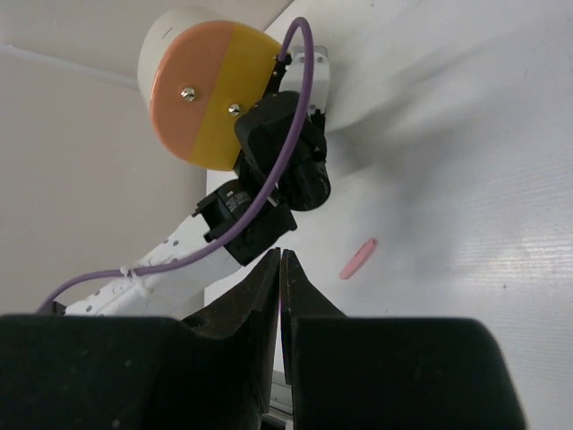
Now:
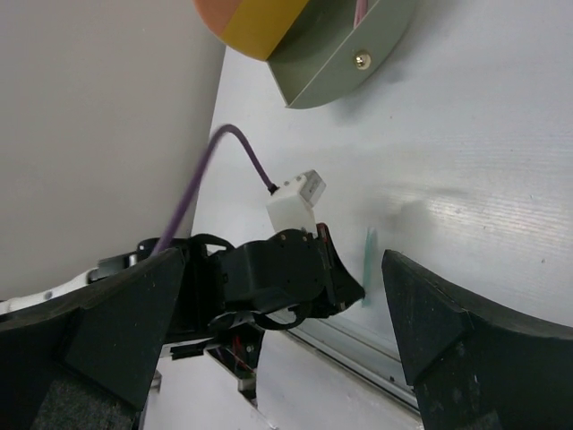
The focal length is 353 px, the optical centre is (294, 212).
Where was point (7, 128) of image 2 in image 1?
[22, 279]
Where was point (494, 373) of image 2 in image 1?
on the gripper
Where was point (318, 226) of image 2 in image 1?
moved
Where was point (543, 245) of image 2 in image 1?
[499, 271]
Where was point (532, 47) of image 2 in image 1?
[434, 109]
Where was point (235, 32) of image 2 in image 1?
[200, 154]
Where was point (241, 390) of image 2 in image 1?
out of view
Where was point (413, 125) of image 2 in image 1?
[364, 193]
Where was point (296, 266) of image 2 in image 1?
moved
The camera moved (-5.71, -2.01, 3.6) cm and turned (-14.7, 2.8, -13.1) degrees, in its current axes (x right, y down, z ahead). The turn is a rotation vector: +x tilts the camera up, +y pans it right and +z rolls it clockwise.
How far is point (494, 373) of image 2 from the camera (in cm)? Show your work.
Same point in image 1: it moves with the camera, so can't triangulate
Depth by eye ≈ 6.6 cm
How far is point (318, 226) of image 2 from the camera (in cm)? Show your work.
Same point in image 1: it moved, so can't triangulate
Depth by eye ≈ 37.5 cm
